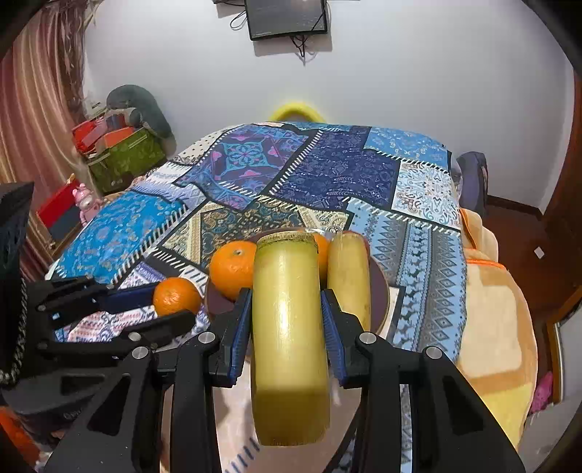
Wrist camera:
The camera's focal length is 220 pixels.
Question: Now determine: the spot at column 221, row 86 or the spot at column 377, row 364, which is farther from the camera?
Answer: the spot at column 221, row 86

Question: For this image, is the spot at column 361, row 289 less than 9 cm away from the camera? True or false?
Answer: false

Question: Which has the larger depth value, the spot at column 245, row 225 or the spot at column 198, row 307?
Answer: the spot at column 245, row 225

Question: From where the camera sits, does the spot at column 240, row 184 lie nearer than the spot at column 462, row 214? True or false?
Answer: false

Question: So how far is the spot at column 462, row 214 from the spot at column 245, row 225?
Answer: 36.3 cm

